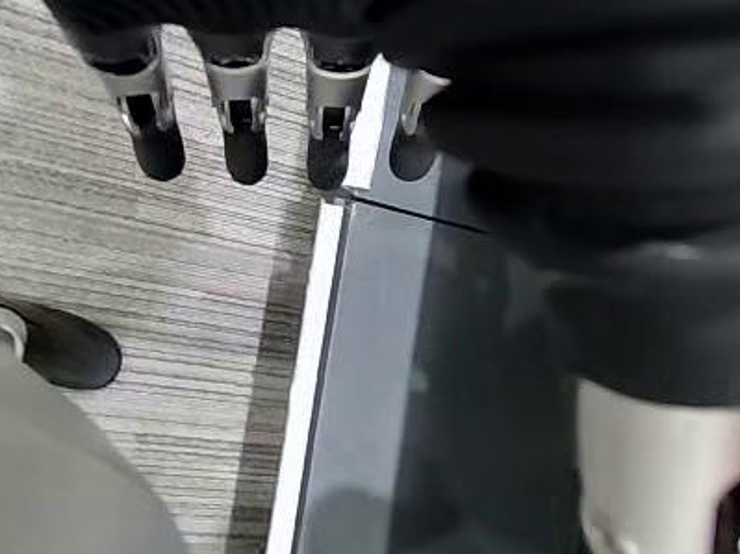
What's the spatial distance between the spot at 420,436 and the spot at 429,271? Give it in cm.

About 15.7 centimeters

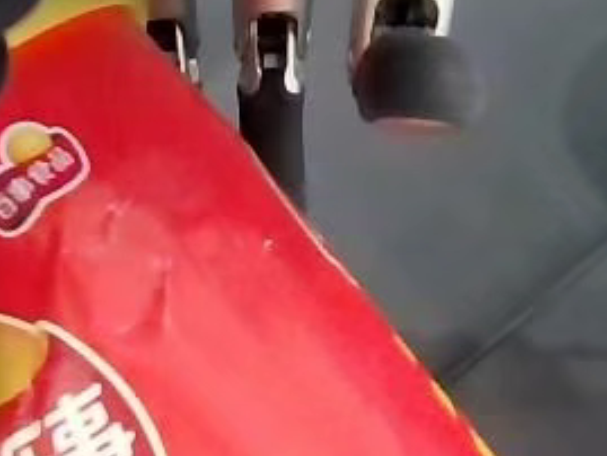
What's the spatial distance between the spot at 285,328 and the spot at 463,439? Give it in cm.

About 3.3 centimeters

